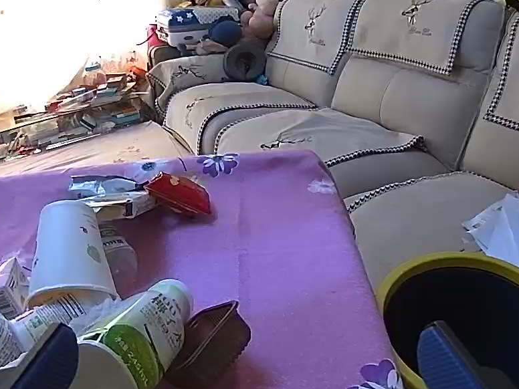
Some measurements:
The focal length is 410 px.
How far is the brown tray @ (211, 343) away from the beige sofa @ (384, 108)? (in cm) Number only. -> 142.7
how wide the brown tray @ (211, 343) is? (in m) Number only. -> 0.042
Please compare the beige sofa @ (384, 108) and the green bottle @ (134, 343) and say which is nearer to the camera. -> green bottle
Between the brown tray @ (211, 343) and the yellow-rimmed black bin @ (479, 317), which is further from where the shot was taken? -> yellow-rimmed black bin
